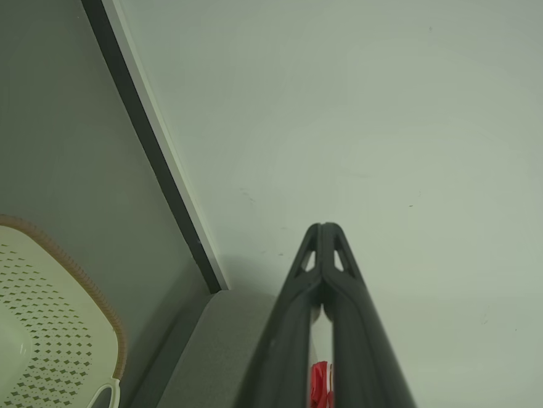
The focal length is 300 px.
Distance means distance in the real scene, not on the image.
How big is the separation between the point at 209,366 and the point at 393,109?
64.0 centimetres

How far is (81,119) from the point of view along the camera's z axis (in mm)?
598

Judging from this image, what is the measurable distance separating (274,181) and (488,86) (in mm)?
452

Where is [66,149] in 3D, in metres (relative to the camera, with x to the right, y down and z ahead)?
(-0.350, -0.093, 0.568)

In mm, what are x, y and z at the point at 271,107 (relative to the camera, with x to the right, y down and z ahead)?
(3, -186, 594)

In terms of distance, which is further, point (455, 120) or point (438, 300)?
point (438, 300)

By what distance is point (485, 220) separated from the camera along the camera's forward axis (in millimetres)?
559

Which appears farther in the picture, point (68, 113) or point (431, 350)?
point (431, 350)

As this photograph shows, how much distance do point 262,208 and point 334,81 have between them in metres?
0.319

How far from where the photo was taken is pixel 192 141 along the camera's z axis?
659 mm

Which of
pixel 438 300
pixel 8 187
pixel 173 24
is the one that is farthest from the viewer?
pixel 438 300

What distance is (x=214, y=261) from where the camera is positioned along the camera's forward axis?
2.702 ft

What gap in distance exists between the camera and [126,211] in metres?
0.676

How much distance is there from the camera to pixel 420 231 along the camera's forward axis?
2.013 ft

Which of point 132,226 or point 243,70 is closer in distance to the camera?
point 243,70

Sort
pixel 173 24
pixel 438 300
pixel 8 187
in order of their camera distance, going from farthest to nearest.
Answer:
pixel 438 300, pixel 173 24, pixel 8 187

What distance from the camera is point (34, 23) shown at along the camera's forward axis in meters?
0.514

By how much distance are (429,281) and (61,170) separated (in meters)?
0.779

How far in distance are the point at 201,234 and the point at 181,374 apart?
319 mm

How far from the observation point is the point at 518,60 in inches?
17.53

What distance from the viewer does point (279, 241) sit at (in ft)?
2.474

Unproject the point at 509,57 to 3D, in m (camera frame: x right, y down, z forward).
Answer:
(0.401, -0.253, 0.449)

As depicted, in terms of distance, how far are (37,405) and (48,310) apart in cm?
14.0
